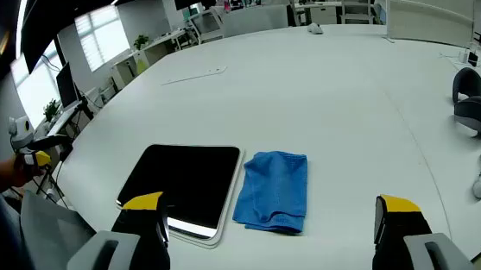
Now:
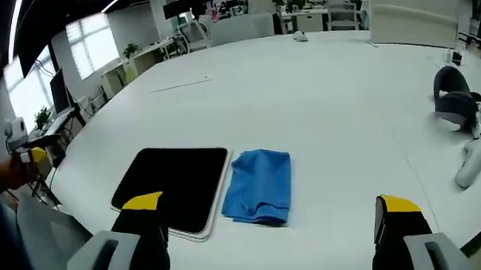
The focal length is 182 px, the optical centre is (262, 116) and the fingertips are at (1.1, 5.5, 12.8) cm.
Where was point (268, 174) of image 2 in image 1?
[284, 178]
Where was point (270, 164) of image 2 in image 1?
[287, 167]
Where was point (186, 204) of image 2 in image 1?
[195, 207]
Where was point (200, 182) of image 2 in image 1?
[211, 184]
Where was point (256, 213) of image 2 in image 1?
[270, 221]
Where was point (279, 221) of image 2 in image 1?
[294, 230]
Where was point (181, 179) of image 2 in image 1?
[190, 179]
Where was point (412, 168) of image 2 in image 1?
[428, 173]
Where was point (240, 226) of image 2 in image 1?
[253, 233]
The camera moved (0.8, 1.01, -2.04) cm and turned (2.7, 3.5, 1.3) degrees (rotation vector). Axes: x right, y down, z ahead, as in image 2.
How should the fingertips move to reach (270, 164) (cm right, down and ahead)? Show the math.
Match in image 1: (287, 167)
Lens distortion: small
Without the rotation = (287, 167) rotated by (-2.7, -3.5, -1.3) degrees = (277, 176)
Shift in y = 176 - 164 = 12 px
Pixels from centre = 176 - 116 = 60 px
Depth = (focal length * move down - pixels from centre * move ahead) / shift = (182 * 1.01 - 60 * (-2.04)) / 12 = (183.82 - (-122.4)) / 12 = 306.22 / 12 = 25.5 cm
Right of the camera ≈ 1.2 cm
Down from the camera ≈ 6.9 cm
From the fingertips = (right, down, depth) - fingertips = (1.2, 6.9, 25.5) - (1.1, 5.5, 12.8) = (0.1, 1.4, 12.7) cm
Between the fingers? no
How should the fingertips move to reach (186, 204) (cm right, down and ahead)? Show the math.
Match in image 1: (195, 207)
Lens distortion: large, but it mostly cancels out here
Without the rotation = (195, 207) rotated by (-2.7, -3.5, -1.3) degrees = (182, 222)
Shift in y = 222 - 204 = 18 px
Pixels from centre = 222 - 116 = 106 px
Depth = (focal length * move down - pixels from centre * move ahead) / shift = (182 * 1.01 - 106 * (-2.04)) / 18 = (183.82 - (-216.24)) / 18 = 400.06 / 18 = 22.2 cm
Right of the camera ≈ -11.0 cm
Down from the camera ≈ 12.7 cm
From the fingertips = (right, down, depth) - fingertips = (-11.0, 12.7, 22.2) - (1.1, 5.5, 12.8) = (-12.1, 7.2, 9.4) cm
Between the fingers? no
